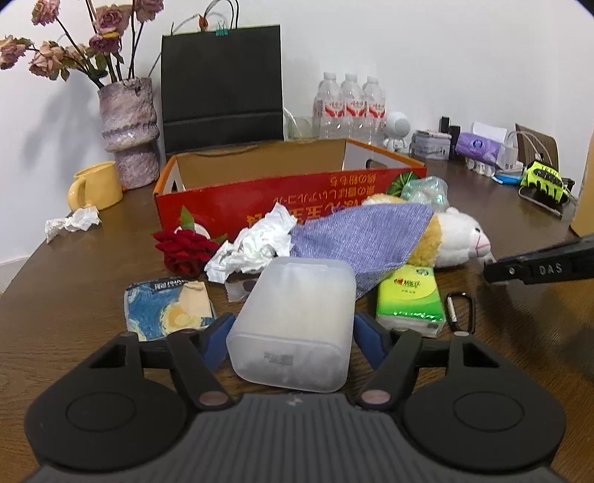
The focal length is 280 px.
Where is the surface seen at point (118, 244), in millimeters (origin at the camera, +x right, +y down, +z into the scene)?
(-232, -6, 312)

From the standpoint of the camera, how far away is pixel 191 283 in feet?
0.660

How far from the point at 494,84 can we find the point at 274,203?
3.593 ft

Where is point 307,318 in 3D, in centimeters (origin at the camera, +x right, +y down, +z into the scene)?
(0.6, 3.3, 12.9)

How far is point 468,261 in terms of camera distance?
262 mm

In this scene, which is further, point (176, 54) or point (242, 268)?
point (176, 54)

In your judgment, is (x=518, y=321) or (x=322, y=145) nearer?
(x=518, y=321)

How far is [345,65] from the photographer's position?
618 mm

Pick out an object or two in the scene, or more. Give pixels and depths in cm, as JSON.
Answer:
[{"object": "woven lilac cloth", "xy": [364, 234], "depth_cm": 22.5}, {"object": "glossy green tissue pack", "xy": [410, 297], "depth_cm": 18.8}, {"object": "crumpled white tissue", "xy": [256, 245], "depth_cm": 23.4}, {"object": "black paper bag", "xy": [222, 86], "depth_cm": 48.5}, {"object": "frosted plastic box", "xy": [293, 323], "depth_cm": 12.6}, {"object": "open cardboard box", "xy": [260, 186], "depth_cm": 26.9}]

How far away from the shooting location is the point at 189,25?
0.456 meters

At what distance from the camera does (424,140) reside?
0.729 m

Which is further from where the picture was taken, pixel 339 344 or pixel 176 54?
pixel 176 54

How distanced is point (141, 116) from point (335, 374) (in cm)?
58.2

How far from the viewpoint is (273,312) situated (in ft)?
0.434

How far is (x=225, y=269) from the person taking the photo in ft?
0.734

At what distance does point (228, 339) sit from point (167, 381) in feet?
0.227

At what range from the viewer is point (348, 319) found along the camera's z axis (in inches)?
5.09

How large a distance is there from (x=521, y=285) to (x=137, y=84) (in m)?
0.703
